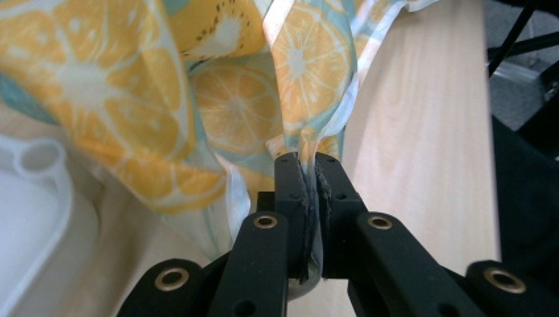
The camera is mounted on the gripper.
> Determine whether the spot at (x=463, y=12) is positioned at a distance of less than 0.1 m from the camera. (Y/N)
N
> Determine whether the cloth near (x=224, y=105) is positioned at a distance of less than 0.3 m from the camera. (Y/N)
Y
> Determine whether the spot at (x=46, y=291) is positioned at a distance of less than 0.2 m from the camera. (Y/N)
Y
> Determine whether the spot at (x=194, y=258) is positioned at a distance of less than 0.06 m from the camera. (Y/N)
N
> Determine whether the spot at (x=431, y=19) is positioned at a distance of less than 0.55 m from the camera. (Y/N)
Y
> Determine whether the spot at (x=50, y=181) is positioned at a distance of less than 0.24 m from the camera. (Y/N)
Y
